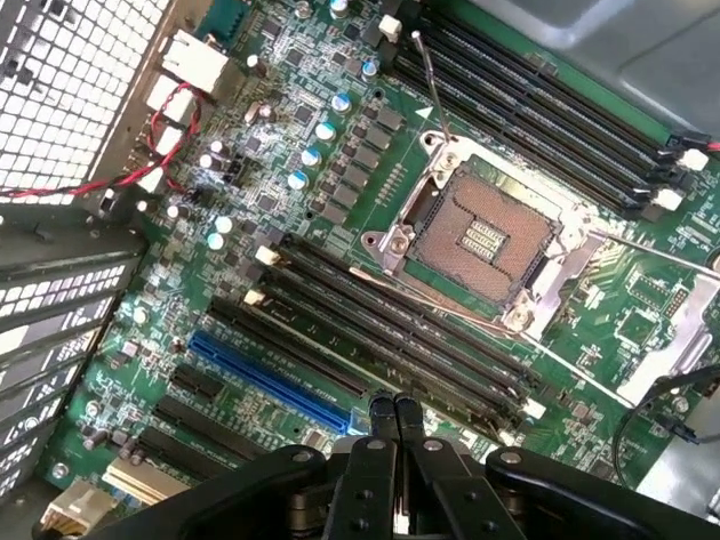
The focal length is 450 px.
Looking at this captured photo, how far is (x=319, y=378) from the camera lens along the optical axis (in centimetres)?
22.7

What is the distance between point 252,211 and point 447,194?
0.315 feet

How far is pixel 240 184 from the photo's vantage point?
22.2 cm

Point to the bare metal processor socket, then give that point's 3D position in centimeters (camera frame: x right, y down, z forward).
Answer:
(482, 231), at (6.0, -1.9, 22.1)

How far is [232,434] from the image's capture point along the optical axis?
0.236 m

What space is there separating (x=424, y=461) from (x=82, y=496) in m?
0.220

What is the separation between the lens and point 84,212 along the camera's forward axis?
19.9 cm

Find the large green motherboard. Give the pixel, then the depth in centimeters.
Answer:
(280, 214), 22.3 centimeters

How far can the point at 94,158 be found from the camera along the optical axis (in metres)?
0.184

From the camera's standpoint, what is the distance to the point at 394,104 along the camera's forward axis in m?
0.215

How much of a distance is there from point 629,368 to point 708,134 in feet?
0.382

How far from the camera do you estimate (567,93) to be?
21.0cm

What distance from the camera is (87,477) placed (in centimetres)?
24.2

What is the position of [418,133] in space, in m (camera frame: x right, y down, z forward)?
(0.028, -0.066, 0.216)

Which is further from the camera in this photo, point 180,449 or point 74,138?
point 180,449

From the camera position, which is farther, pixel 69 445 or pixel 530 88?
pixel 69 445

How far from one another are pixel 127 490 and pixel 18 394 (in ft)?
0.248

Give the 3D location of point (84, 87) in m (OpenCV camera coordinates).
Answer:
(-0.097, -0.064, 0.158)

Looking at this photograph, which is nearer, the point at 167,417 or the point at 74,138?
the point at 74,138
